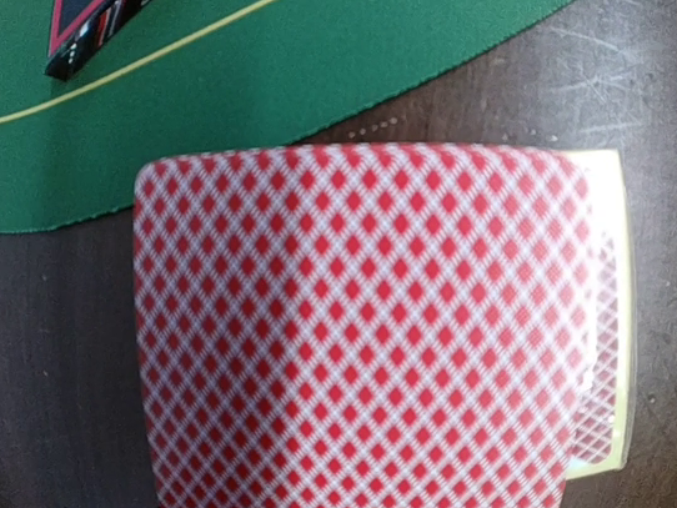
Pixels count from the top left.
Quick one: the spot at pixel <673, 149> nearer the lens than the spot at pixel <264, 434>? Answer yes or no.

No

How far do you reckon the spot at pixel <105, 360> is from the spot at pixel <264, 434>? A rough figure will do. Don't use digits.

Seventy-five millimetres

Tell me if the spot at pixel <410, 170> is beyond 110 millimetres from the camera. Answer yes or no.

No

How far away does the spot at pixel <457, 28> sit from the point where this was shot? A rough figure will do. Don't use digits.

Eighty-one millimetres

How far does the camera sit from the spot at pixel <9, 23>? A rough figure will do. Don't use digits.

Ninety-eight millimetres

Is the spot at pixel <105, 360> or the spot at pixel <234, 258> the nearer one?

The spot at pixel <234, 258>

